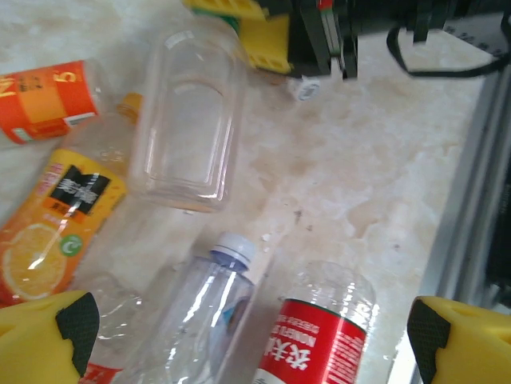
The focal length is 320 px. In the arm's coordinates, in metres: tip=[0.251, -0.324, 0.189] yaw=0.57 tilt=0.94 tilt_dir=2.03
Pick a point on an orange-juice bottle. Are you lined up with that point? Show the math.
Orange-juice bottle: pixel (45, 239)
Where the gripper would land if lowered vertically: (220, 337)
Gap right in the picture ≈ -0.121 m
Gap up in the picture ≈ 0.054 m
Picture right, in the arm's axes = (cos(yaw), sin(yaw)) = (cos(0.57), sin(0.57)) = (0.842, 0.540)
Picture up, in the arm's axes = (-sin(yaw), cos(yaw)) = (-0.540, 0.842)
Move = gap right × picture right + gap up × picture up = -0.121 × (0.842, 0.540) + 0.054 × (-0.540, 0.842) = (-0.131, -0.020) m
Goal = tip + move = (0.251, -0.324) + (-0.131, -0.020) = (0.120, -0.344) m
Distance to move = √((-0.131)² + (-0.020)²) = 0.133 m
Lined up (within 0.02 m)? 0.133 ≥ 0.02, so no
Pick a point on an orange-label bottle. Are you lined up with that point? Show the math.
Orange-label bottle: pixel (46, 100)
Where the gripper would land if lowered vertically: (220, 337)
Gap right in the picture ≈ -0.151 m
Gap up in the picture ≈ 0.167 m
Picture right, in the arm's axes = (cos(yaw), sin(yaw)) = (cos(0.57), sin(0.57)) = (0.842, 0.540)
Picture up, in the arm's axes = (-sin(yaw), cos(yaw)) = (-0.540, 0.842)
Move = gap right × picture right + gap up × picture up = -0.151 × (0.842, 0.540) + 0.167 × (-0.540, 0.842) = (-0.217, 0.059) m
Goal = tip + move = (0.251, -0.324) + (-0.217, 0.059) = (0.034, -0.265) m
Distance to move = √((-0.217)² + 0.059²) = 0.225 m
Lined up (within 0.02 m)? 0.225 ≥ 0.02, so no
